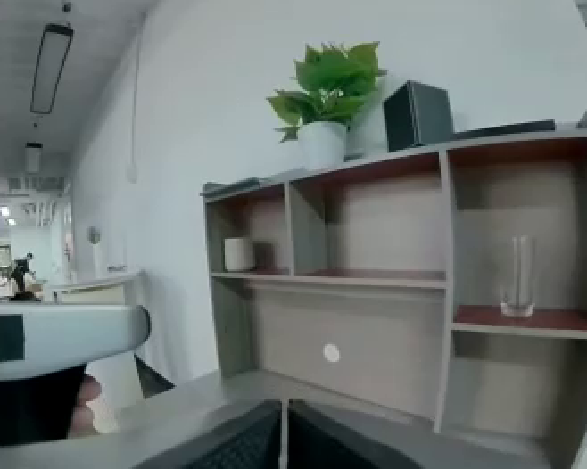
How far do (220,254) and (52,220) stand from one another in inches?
211.21

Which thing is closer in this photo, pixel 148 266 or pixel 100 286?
pixel 100 286

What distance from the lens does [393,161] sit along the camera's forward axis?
1.459 feet

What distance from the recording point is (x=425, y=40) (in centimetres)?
49.6

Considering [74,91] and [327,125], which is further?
[74,91]

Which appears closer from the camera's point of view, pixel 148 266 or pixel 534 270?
pixel 534 270

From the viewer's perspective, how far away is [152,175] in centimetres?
133.8

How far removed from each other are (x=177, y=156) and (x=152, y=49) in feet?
3.018

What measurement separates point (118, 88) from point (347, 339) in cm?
245.1

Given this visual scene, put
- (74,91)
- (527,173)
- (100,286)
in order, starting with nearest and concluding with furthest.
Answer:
(527,173)
(100,286)
(74,91)

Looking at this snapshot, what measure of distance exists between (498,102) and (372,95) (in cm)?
26.8

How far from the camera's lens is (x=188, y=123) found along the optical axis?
1099mm

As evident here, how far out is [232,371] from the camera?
75.7cm

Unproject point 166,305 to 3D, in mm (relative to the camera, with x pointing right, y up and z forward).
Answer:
(-660, -360, 1276)

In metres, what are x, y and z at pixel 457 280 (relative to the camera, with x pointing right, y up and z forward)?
(0.322, -0.084, 0.473)

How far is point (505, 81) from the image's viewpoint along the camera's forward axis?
0.406m

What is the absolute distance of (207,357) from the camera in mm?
1046

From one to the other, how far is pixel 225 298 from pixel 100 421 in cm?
95.2

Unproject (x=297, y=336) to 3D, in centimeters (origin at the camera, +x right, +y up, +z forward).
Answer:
(1.1, -28.8, 72.3)

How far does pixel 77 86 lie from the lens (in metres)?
2.144

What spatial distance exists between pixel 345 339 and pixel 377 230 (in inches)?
11.01

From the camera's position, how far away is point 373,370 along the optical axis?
1.894ft

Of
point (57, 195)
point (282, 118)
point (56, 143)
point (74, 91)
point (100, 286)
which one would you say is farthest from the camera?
point (57, 195)
